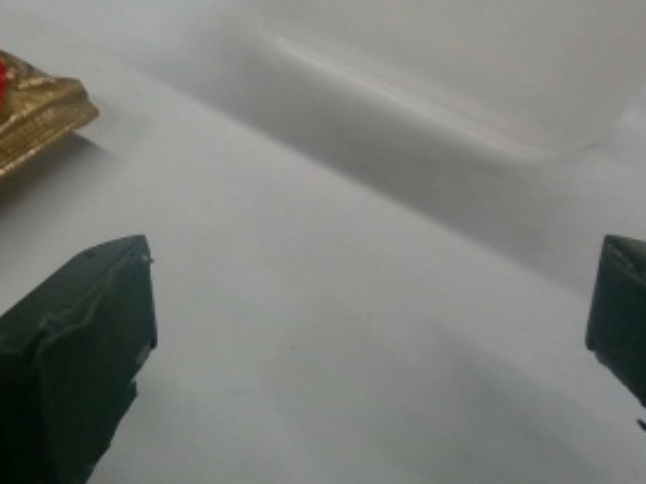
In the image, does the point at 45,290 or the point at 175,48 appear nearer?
the point at 45,290

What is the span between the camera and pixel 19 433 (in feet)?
0.197

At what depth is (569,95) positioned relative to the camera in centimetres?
14.7

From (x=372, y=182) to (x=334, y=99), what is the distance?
3.8cm

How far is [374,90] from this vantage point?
17.8 centimetres

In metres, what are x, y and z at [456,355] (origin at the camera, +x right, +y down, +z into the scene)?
(0.034, 0.029, 0.131)

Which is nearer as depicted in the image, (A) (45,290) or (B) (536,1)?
(A) (45,290)

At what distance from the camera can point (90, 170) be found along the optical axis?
0.165 metres

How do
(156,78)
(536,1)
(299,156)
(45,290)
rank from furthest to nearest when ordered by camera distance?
(156,78) → (299,156) → (536,1) → (45,290)

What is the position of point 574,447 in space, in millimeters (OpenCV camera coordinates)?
(59, 48, 119)

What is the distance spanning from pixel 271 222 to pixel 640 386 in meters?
0.102

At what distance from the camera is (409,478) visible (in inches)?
4.60

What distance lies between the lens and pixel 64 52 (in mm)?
195

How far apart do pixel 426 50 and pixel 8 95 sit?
0.130 metres

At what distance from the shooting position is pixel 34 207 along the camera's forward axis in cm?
15.7

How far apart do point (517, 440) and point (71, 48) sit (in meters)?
0.203

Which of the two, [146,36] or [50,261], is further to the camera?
[146,36]

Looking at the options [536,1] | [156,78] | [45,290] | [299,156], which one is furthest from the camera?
[156,78]

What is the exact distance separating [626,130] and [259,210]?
0.123 m

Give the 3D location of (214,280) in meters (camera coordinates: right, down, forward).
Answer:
(-0.030, 0.011, 0.143)

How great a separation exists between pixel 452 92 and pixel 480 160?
0.025m

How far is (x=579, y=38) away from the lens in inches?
5.20

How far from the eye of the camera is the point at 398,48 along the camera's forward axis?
0.544ft
